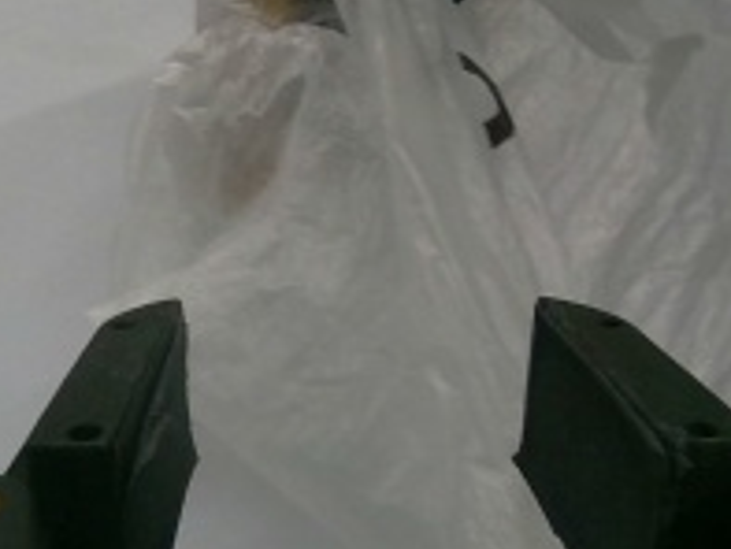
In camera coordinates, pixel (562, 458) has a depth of 3.6in.
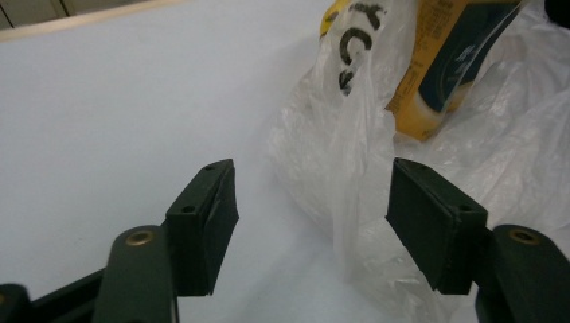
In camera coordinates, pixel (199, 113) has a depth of 9.7in.
